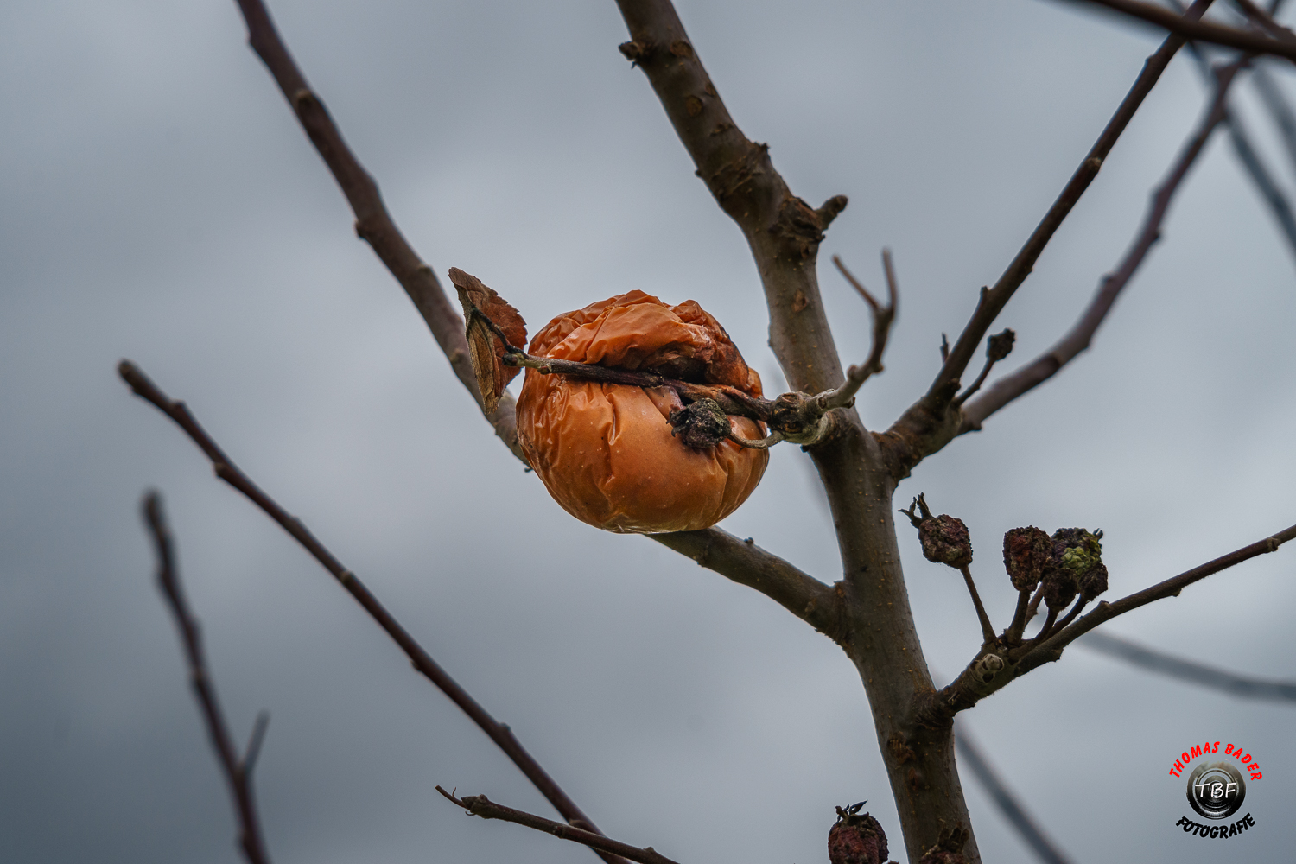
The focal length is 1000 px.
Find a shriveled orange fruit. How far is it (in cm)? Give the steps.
Pixel: (632, 422)
Opposite edges: (582, 310), (691, 530)
Size in the image = √((691 - 582)² + (530 - 310)²) = 246 px
Physical size ≈ 6.2 cm
Distance from the camera = focal length × physical size / size in the image = 1000 × 6.2 / 246 = 25.2 cm
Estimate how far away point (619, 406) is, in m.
0.24
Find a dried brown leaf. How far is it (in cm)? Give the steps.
Pixel: (487, 336)
Opposite edges: (471, 274), (494, 409)
Size in the image = √((494 - 471)² + (409 - 274)²) = 137 px
Physical size ≈ 3.3 cm
Distance from the camera = focal length × physical size / size in the image = 1000 × 3.3 / 137 = 24.1 cm
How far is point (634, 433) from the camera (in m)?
0.24
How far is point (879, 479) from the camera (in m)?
0.27
